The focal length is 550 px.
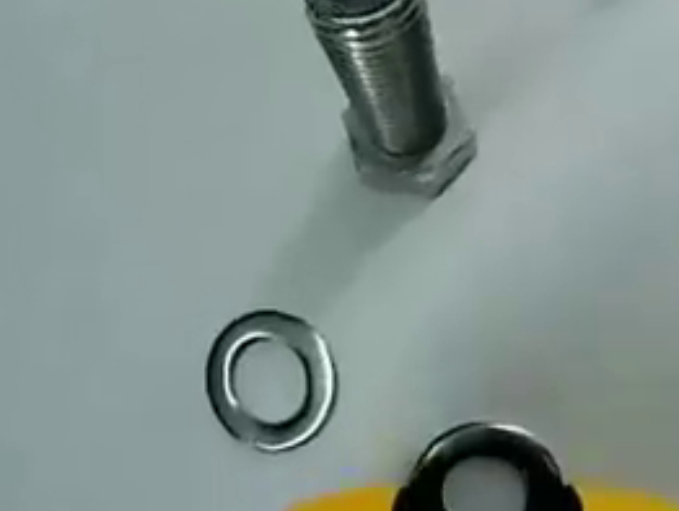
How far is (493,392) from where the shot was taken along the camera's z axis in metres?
0.124

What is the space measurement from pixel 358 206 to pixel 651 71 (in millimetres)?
89

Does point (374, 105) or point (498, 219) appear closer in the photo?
point (374, 105)

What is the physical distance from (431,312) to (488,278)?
1.6 centimetres

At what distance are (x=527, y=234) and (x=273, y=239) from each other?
0.066 meters

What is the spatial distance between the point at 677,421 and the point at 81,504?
0.576 ft

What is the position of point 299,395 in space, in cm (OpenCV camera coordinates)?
(-1.1, 3.5, 13.6)

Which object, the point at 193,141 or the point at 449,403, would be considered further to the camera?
the point at 193,141

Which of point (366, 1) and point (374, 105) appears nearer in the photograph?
point (366, 1)

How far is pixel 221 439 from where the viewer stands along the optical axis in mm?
140

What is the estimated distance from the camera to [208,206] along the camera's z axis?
153mm

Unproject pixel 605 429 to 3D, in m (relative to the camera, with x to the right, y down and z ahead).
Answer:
(0.062, 0.043, 0.115)

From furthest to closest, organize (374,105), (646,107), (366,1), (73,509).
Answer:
1. (73,509)
2. (646,107)
3. (374,105)
4. (366,1)

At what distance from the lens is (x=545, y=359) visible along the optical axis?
0.401 ft

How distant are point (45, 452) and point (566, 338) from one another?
165 millimetres

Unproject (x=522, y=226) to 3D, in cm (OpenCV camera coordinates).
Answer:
(4.5, -0.7, 12.9)

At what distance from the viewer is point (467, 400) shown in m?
0.125

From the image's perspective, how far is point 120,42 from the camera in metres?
0.176

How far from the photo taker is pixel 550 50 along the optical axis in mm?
135

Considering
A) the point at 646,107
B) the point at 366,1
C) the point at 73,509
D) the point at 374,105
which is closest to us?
the point at 366,1

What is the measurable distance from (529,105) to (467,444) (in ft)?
0.288

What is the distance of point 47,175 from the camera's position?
0.173 metres

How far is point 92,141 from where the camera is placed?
0.170 m
